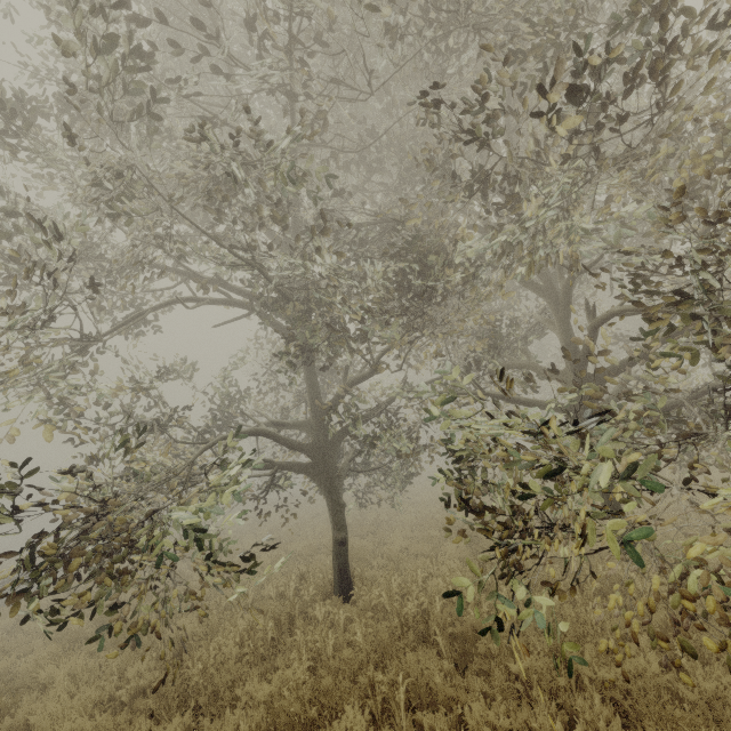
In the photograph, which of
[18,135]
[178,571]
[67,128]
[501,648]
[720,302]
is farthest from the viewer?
[178,571]

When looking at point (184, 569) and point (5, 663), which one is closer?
point (5, 663)

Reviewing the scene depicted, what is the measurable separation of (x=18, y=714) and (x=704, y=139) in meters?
11.0

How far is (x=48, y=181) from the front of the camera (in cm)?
901

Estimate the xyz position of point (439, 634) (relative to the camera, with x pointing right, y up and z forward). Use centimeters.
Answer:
(106, -388, 527)

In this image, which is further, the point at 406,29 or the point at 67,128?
the point at 406,29

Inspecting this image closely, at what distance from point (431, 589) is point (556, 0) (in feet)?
31.1

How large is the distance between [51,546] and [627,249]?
22.0 ft

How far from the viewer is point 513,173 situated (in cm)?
789

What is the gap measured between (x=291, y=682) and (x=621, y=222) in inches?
311

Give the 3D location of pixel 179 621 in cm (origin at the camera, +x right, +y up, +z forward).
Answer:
(-389, -538, 766)

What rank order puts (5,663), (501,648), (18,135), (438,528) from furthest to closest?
(438,528), (5,663), (18,135), (501,648)

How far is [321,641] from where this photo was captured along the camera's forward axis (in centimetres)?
569

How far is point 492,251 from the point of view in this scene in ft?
17.2

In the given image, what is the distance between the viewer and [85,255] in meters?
7.53

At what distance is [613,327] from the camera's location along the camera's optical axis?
22156mm

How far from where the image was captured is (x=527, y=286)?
7582mm

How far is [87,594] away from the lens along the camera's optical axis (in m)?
4.11

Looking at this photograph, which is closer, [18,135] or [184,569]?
[18,135]

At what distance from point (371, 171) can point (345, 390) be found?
17.5 feet

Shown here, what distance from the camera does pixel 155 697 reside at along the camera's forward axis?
5477mm

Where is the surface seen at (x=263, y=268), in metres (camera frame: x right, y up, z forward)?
(-1.81, 1.71, 6.48)

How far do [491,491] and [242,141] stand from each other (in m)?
10.9
